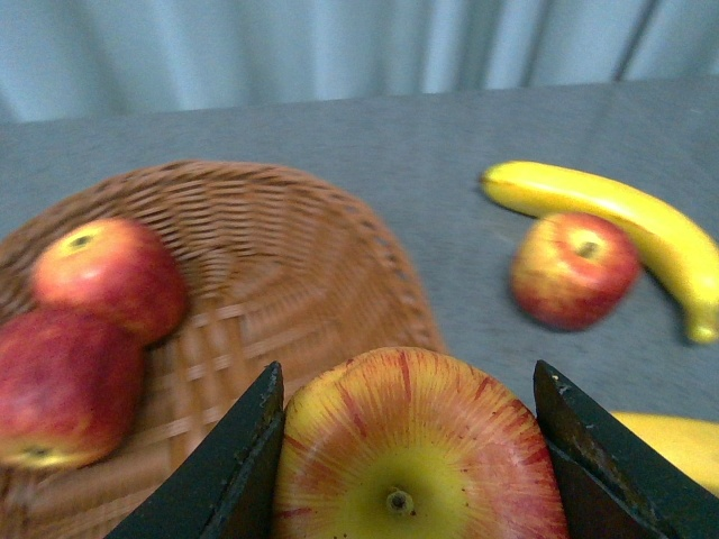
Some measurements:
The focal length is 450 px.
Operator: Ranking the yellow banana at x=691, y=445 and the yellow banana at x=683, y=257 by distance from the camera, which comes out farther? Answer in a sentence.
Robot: Ranking the yellow banana at x=691, y=445 and the yellow banana at x=683, y=257 by depth, the farther comes out as the yellow banana at x=683, y=257.
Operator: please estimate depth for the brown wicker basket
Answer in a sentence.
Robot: In this image, the depth of the brown wicker basket is roughly 30.1 centimeters.
